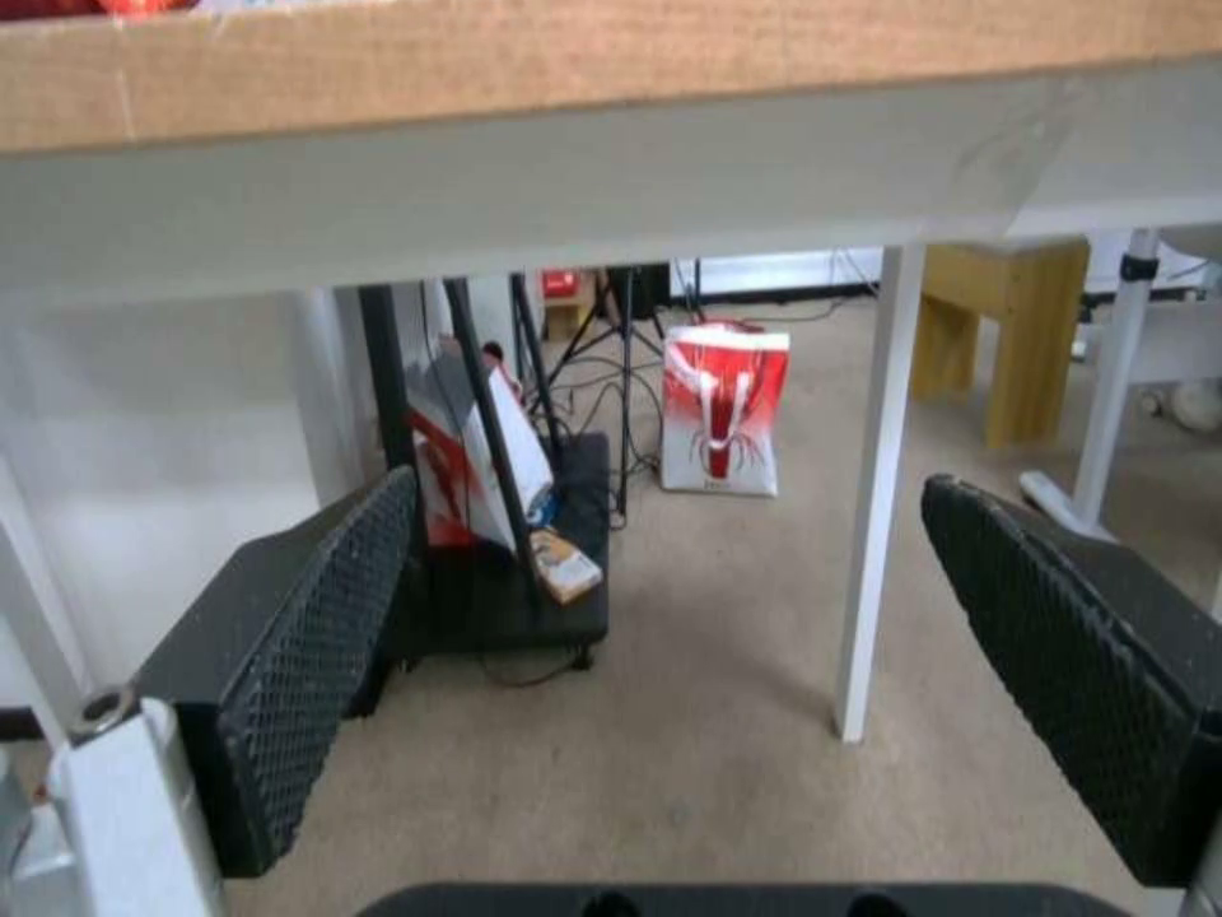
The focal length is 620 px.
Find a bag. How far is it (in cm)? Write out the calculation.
Location: (723, 380)
Endpoints: (663, 403), (775, 410)
Span in pixels = sqrt((775 - 663)^2 + (410 - 403)^2) = 112 px
Real span ≈ 26.3 cm
Depth = focal length * real span / span in pixels = 620 * 26.3 / 112 = 145.6 cm
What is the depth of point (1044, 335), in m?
1.587
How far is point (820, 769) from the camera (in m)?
0.904
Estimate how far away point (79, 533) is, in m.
0.928
